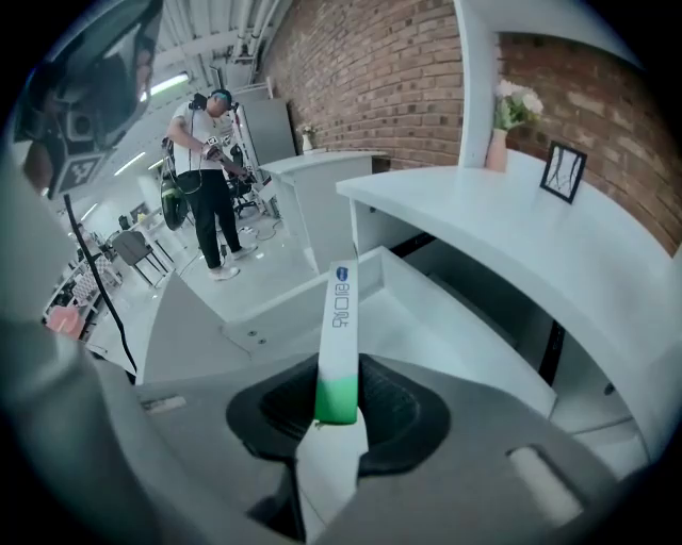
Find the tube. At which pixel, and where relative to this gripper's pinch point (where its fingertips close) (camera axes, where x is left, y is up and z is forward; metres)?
(339,314), offset (-0.005, 0.025, 0.003)

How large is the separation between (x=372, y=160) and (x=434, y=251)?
0.87 metres

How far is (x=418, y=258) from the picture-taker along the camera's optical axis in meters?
0.40

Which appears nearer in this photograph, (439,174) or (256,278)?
(439,174)

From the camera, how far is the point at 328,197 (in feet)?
2.62

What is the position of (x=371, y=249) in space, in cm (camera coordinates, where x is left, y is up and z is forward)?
(-5.7, 4.9, 31.1)

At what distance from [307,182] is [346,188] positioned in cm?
62.3

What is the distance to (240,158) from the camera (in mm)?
2055

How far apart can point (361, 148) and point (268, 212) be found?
1778 mm

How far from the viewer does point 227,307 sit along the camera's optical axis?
1.08 meters

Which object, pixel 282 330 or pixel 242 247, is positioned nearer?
pixel 282 330

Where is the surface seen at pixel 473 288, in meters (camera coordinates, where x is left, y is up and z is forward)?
(-0.406, -0.045, 0.417)

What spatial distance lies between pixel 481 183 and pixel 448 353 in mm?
285

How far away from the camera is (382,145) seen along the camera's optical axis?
811 millimetres

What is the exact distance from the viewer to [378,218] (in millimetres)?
278

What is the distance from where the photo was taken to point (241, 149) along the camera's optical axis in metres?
1.94

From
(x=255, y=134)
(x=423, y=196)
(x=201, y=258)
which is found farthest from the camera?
(x=201, y=258)

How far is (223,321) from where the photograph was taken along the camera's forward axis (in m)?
0.22
